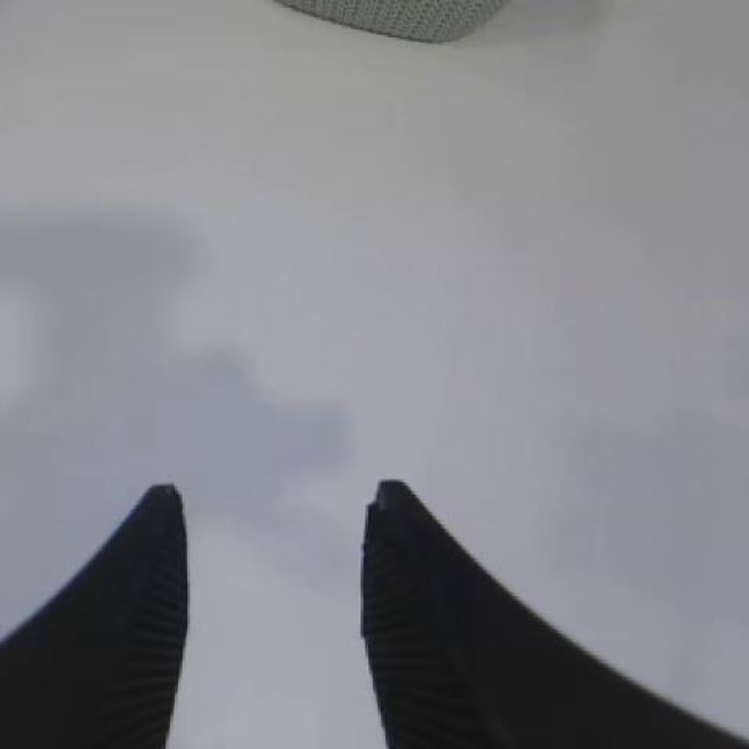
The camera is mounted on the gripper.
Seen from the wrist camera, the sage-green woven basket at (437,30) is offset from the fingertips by 9 cm to the right.
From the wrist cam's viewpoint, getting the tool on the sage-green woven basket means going up.
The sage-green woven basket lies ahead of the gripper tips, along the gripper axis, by 30 cm.
